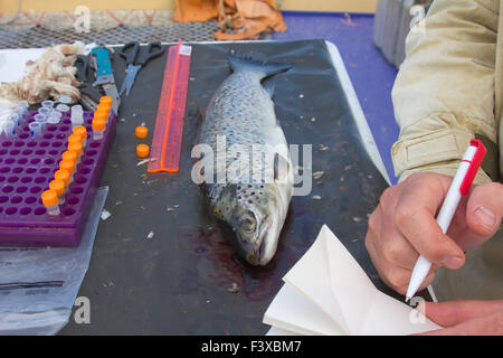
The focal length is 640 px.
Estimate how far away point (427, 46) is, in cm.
67.3
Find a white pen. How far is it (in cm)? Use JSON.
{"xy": [451, 206], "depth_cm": 51.5}
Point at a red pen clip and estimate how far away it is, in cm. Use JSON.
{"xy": [473, 166], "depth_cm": 50.9}
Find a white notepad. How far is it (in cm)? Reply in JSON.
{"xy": [338, 297], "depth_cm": 53.7}
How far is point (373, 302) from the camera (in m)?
0.55
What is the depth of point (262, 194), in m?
0.63
